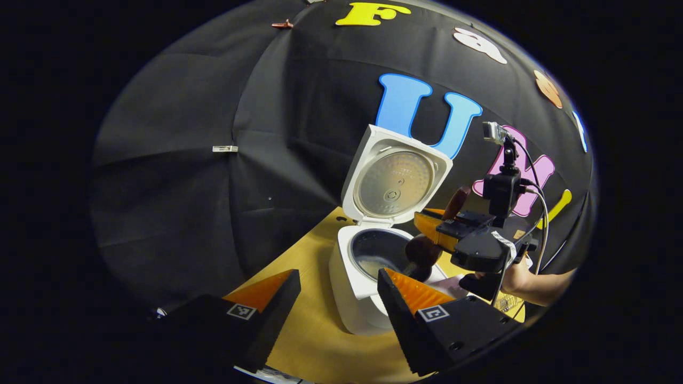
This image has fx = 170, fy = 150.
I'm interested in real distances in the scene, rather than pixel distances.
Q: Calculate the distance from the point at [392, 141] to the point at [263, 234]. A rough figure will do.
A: 0.70 m.
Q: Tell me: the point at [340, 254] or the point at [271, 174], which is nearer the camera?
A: The point at [340, 254].
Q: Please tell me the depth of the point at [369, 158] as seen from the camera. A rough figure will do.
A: 0.32 m.
